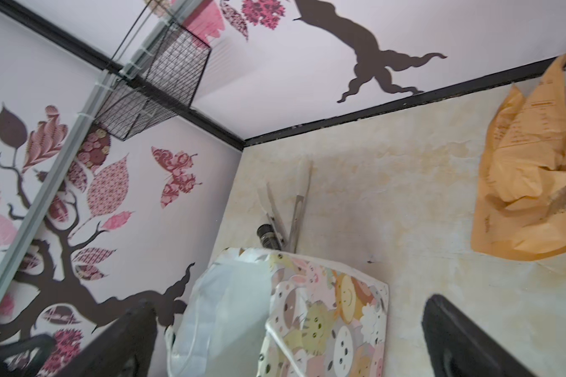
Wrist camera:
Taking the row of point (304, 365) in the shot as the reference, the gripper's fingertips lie above it.
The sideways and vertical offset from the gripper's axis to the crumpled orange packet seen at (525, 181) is 29.0cm right and 9.7cm down.
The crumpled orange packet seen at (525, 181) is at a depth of 34.1cm.
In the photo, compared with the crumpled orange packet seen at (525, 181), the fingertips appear lower.
